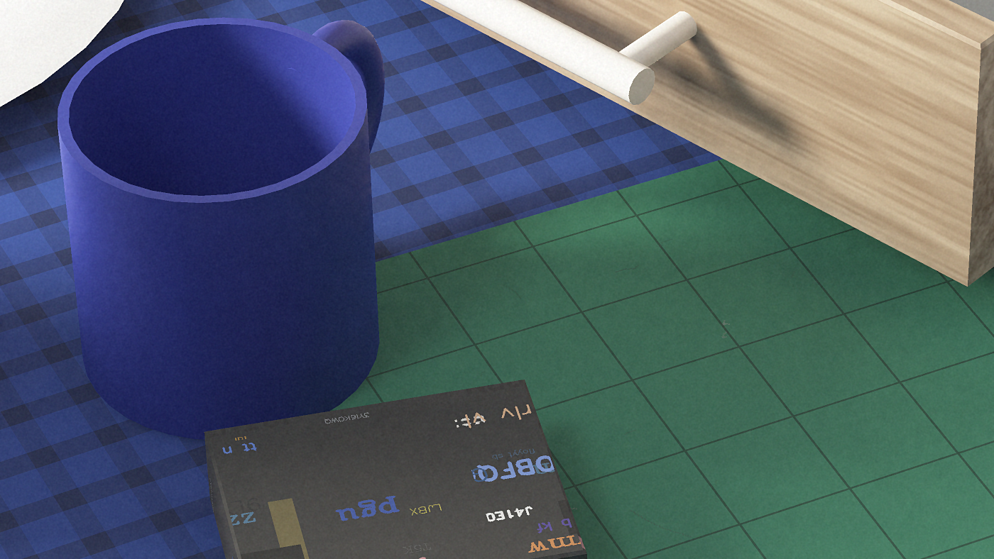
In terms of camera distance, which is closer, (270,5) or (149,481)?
(149,481)

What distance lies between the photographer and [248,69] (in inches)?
47.01

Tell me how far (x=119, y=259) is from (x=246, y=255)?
0.115 feet

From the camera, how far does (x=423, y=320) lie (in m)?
1.212

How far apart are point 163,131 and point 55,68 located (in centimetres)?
9.2

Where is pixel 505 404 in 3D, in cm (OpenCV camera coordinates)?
(0.2, 3.3, 114.5)

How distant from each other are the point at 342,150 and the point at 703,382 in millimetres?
124

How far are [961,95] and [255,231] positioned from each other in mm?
188

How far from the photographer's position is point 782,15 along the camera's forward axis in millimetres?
1186

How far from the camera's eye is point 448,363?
119.8 centimetres

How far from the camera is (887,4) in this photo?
1.154m

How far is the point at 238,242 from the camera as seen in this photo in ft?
3.718

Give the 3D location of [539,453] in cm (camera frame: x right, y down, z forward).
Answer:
(1.1, 4.5, 113.0)

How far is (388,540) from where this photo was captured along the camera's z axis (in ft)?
3.626

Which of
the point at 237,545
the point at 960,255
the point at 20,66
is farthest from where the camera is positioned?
the point at 20,66

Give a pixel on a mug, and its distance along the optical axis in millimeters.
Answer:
(231, 265), 1138 millimeters

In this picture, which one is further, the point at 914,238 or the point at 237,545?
the point at 914,238

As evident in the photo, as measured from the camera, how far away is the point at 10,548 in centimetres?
114.5
